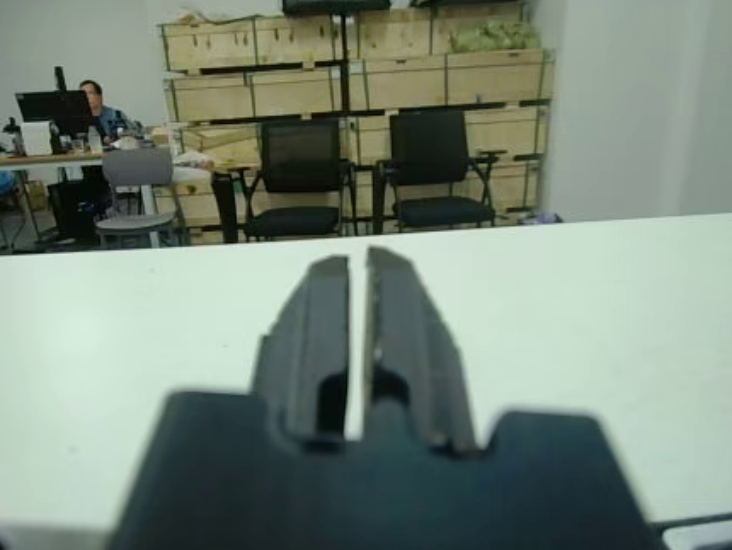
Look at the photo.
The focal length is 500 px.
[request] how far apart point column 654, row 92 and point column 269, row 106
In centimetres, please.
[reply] 177.2
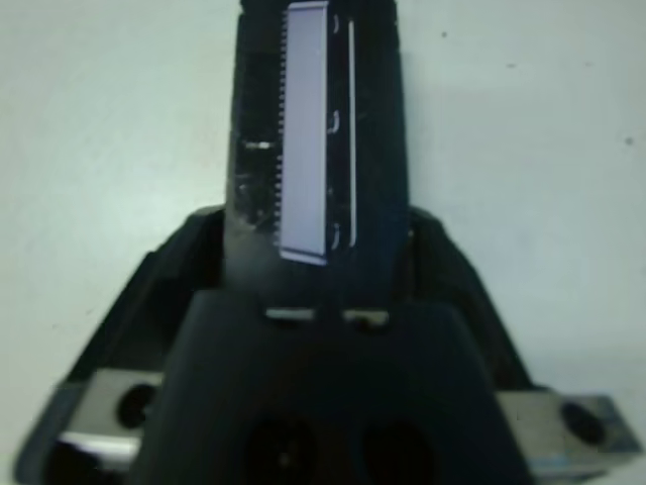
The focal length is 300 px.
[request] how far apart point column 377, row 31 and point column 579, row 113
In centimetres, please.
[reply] 9.9
